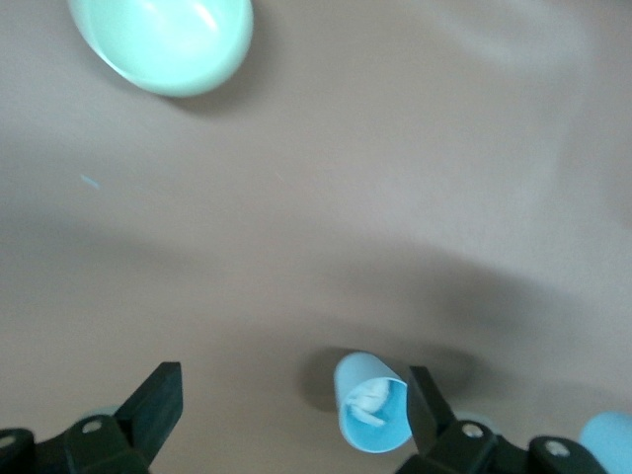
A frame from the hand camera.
- Is the cup @ (369, 390) positioned to the left or right of the gripper in this frame?
- The side of the gripper that the cup @ (369, 390) is on is the right.
